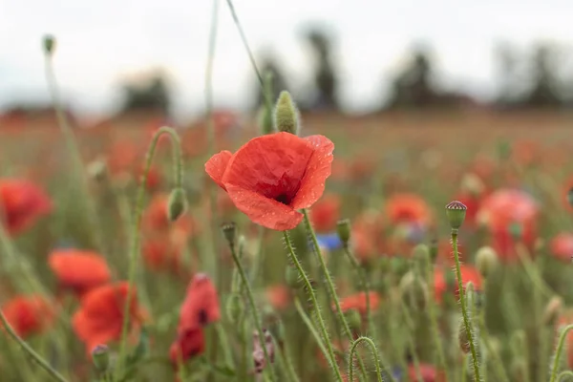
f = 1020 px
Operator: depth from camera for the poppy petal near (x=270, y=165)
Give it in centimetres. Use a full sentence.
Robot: Along the camera's viewing axis, the poppy petal near (x=270, y=165) is 50.3 cm out.
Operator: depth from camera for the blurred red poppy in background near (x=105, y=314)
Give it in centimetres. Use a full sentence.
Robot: Along the camera's viewing axis, the blurred red poppy in background near (x=105, y=314) is 80.4 cm out.
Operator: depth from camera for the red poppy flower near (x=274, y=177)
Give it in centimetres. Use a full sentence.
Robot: Along the camera's viewing axis, the red poppy flower near (x=274, y=177) is 50.7 cm out.
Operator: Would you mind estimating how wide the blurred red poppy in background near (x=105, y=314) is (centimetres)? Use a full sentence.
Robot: The blurred red poppy in background near (x=105, y=314) has a width of 5.7 cm.
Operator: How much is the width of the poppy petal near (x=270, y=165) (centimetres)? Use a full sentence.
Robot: Edge to edge, the poppy petal near (x=270, y=165) spans 4.6 cm.
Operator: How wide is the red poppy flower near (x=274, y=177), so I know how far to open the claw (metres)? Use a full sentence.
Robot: To fit around the red poppy flower near (x=274, y=177), the fingers should spread 0.056 m.
